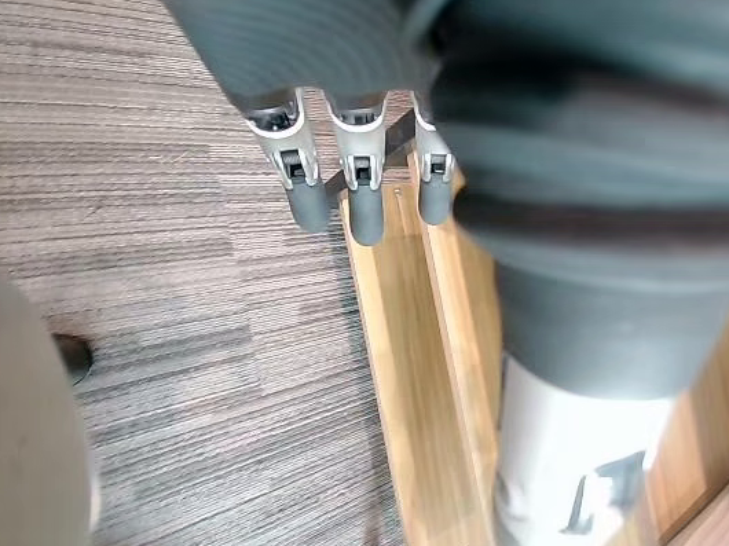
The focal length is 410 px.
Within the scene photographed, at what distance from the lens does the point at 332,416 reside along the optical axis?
0.60 m

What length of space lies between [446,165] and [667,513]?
26.3 centimetres

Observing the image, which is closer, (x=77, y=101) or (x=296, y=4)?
(x=296, y=4)

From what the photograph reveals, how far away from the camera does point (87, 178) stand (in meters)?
0.50

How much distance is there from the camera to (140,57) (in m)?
0.54

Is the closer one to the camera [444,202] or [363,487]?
[444,202]

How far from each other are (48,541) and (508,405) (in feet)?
0.45

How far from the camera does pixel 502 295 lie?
59 mm

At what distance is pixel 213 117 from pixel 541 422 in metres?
0.60

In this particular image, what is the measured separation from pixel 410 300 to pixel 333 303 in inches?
5.00

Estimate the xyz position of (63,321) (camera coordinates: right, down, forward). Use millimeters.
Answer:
(-324, 53, 471)

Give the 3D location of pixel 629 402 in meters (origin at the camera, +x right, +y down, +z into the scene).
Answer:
(0.035, 0.017, 0.052)

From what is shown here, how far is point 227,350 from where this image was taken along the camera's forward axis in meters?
0.54

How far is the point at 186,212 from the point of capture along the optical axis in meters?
0.54

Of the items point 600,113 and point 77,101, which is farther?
point 77,101

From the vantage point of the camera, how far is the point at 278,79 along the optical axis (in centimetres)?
7.9

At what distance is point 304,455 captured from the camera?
57.4 centimetres

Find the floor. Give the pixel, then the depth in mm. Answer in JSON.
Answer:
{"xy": [147, 222], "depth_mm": 520}
